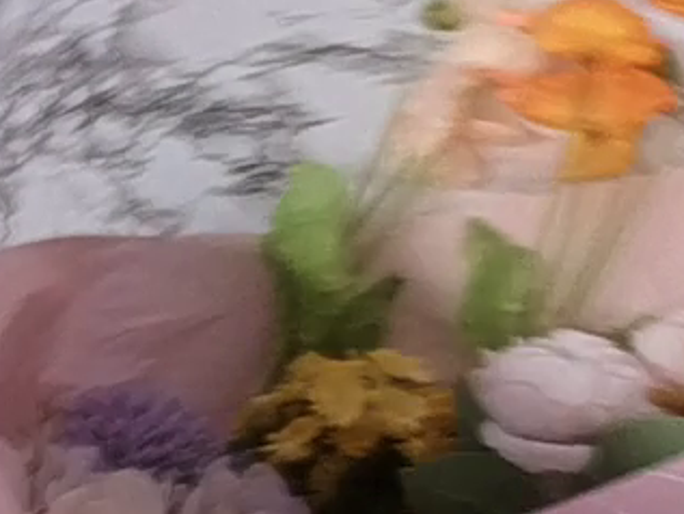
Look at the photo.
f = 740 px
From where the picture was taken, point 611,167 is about 295 millimetres away.
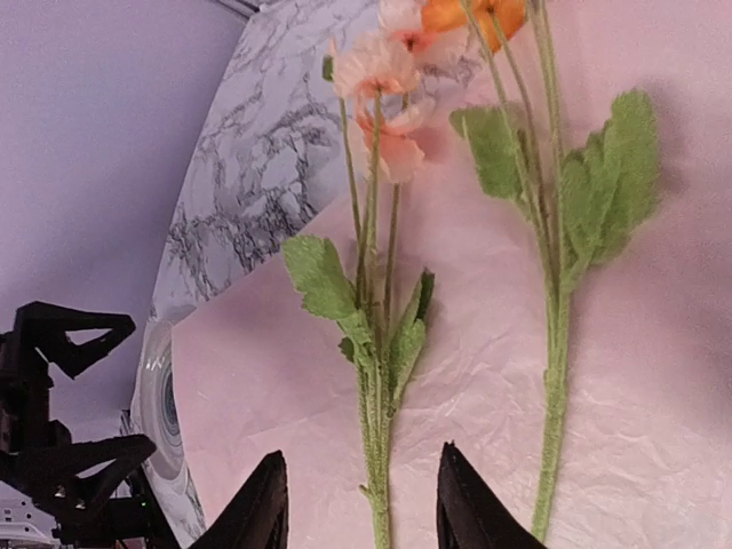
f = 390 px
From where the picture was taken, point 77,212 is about 474 millimetres away.
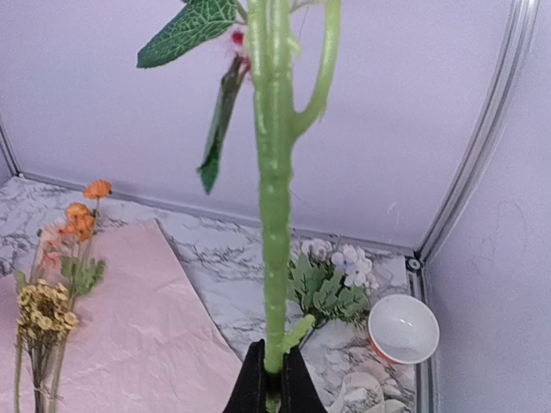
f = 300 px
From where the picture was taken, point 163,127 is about 541 millimetres away.
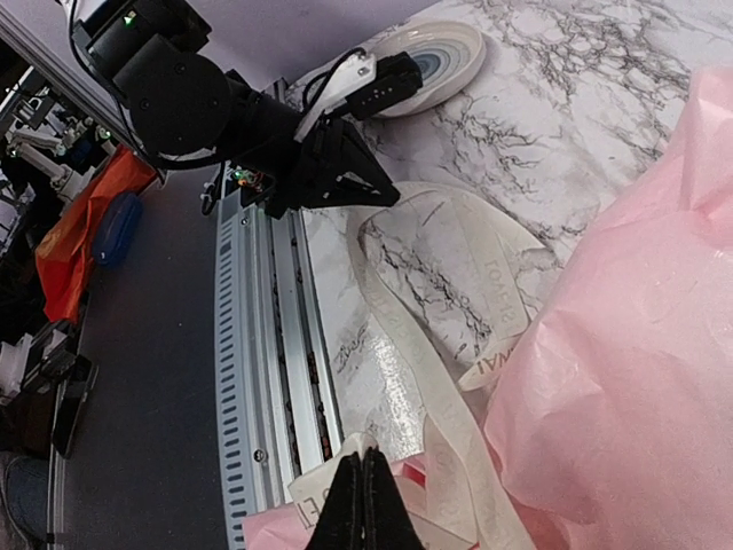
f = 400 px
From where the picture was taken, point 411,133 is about 393 millimetres away.
